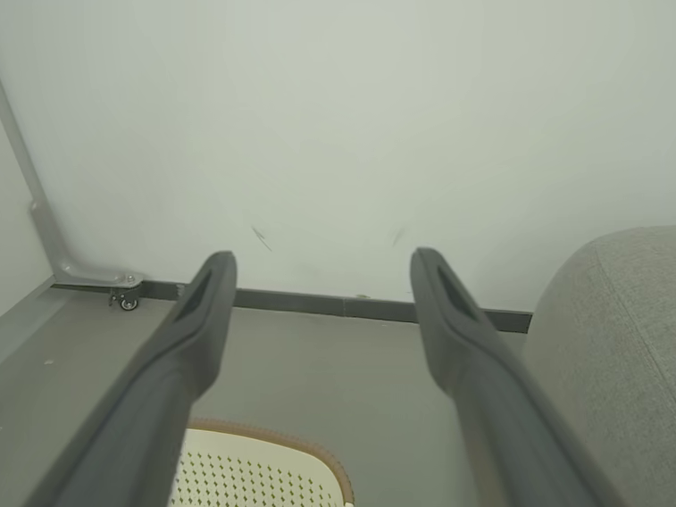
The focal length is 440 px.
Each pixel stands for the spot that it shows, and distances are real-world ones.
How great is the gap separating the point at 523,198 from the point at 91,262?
0.969m

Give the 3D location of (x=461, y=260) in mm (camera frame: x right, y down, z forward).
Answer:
(226, 14, 841)

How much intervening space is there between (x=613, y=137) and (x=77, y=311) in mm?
1130

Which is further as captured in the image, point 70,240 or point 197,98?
point 70,240

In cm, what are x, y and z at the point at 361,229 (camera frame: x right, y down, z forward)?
(4.4, -4.4, 86.5)

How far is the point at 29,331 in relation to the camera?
938 mm

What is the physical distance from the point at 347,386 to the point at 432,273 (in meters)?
0.736

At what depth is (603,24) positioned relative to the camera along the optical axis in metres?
0.632

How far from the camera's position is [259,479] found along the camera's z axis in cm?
57.2

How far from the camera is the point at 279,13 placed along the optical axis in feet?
2.314

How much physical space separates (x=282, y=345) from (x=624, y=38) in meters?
0.739

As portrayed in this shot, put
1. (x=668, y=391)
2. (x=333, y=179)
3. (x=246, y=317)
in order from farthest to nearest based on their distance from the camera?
(x=246, y=317)
(x=333, y=179)
(x=668, y=391)

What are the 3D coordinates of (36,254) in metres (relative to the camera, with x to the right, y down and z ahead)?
(-0.697, 0.002, 0.964)

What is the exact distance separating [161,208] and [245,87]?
0.331m

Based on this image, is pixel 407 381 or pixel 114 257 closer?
pixel 407 381

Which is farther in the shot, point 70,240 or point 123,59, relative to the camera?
point 70,240

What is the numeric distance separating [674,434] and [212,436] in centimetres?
48.6

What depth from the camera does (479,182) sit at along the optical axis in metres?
0.776

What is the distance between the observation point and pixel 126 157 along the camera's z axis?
0.888 m

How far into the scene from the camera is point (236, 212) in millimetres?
902

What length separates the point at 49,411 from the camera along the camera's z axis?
75.6 centimetres

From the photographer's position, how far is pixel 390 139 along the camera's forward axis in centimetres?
76.7

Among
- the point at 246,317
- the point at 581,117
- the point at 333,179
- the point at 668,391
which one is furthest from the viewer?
the point at 246,317
